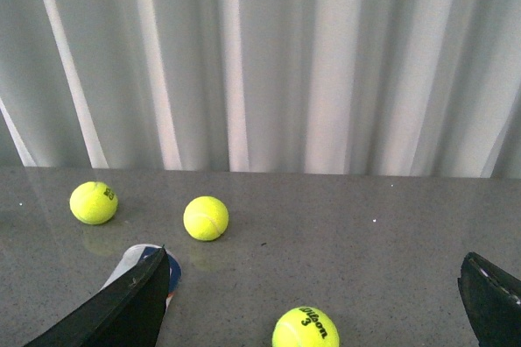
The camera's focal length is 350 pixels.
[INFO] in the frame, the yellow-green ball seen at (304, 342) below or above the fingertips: Below.
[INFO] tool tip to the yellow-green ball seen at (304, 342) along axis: 13.2 centimeters.
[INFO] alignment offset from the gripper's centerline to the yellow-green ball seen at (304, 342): 1.4 centimeters to the right / 22.4 centimeters down.
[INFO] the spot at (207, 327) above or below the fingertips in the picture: Below.
